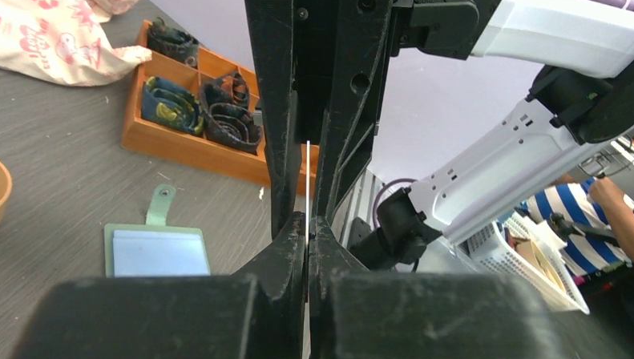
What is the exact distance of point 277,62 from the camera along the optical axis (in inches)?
6.18

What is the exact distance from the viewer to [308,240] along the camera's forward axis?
0.110 m

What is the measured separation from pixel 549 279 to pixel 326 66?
100.0 centimetres

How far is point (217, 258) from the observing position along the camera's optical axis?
15.94 inches

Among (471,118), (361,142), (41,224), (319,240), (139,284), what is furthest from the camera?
(471,118)

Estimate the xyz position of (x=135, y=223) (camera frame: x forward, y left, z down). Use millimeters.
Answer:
(368, 195, 47)

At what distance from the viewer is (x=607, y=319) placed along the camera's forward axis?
10.816 feet

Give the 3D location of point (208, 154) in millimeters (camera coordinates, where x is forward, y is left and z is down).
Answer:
(467, 147, -34)

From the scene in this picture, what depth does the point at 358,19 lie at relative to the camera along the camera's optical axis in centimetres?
14.8

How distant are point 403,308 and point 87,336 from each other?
0.028m

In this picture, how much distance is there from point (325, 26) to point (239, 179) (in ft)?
1.268

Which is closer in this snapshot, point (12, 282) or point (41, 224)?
point (12, 282)

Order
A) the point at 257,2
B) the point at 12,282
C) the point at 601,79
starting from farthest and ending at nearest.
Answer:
1. the point at 601,79
2. the point at 12,282
3. the point at 257,2

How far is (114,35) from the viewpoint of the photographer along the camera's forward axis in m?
0.553

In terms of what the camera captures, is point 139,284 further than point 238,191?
No

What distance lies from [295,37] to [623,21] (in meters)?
0.314

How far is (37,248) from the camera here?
293 millimetres

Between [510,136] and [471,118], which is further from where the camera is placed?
[471,118]

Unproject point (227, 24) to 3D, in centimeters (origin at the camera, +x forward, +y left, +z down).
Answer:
(72.0, 18.9, -32.6)

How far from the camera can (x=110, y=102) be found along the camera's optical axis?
45.6cm

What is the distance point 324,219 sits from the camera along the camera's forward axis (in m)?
0.131

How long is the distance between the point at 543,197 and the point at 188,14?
4.947 feet

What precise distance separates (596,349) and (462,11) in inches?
152.33
